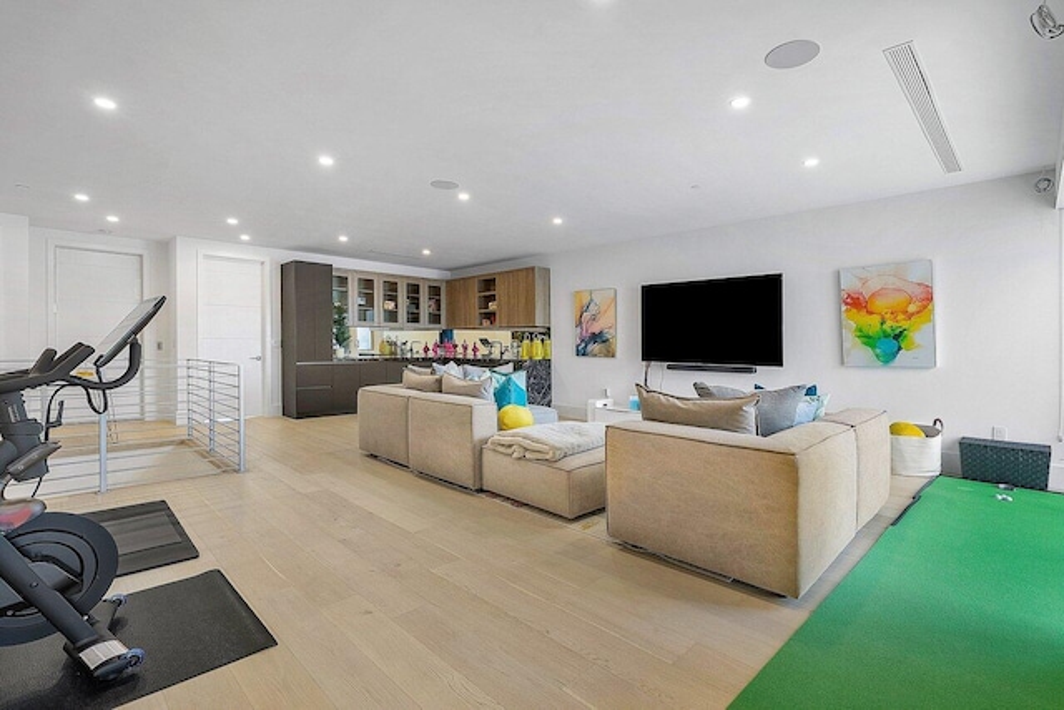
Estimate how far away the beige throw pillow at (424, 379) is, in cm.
458.6
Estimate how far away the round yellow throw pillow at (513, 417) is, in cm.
416.4
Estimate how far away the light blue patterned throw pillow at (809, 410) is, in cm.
286.4
